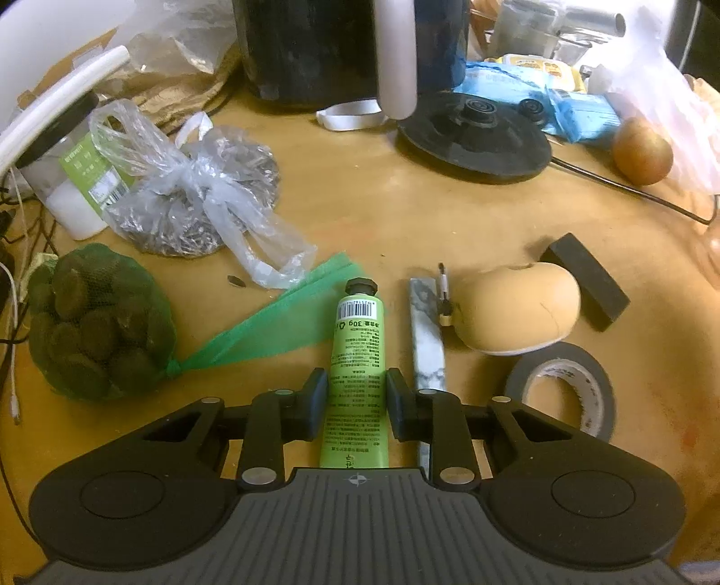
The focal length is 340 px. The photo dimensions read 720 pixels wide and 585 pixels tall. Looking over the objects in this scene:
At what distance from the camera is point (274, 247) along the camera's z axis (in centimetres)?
17.6

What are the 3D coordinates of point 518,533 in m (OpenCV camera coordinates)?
(0.027, 0.039, 0.042)

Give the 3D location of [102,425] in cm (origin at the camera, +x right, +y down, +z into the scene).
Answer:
(-13.4, 6.4, 13.1)

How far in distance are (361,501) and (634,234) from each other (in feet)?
0.860

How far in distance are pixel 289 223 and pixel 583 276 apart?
0.173m

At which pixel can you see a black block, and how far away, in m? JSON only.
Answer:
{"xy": [585, 281], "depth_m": 0.155}

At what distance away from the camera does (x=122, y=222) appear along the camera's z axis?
0.173m

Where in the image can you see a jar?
(68,180)

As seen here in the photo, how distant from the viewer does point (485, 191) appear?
0.673 ft

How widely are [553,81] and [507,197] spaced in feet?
0.680

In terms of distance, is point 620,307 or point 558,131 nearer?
point 620,307

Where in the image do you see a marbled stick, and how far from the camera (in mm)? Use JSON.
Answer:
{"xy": [426, 333], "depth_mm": 152}

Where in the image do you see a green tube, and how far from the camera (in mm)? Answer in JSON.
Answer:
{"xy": [358, 356], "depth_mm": 133}

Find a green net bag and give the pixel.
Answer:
(97,322)

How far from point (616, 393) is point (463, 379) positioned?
0.088m

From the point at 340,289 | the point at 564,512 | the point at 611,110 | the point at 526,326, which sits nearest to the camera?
the point at 564,512

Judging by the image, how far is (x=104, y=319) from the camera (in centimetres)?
13.0

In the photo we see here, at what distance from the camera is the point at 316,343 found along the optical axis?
0.505ft

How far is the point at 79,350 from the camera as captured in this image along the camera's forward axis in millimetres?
122

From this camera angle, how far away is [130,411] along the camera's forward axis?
0.137m

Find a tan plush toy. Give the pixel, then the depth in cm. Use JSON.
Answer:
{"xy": [518, 311], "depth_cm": 12.6}

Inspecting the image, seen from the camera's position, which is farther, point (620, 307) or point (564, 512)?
point (620, 307)

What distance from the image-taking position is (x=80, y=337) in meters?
0.123
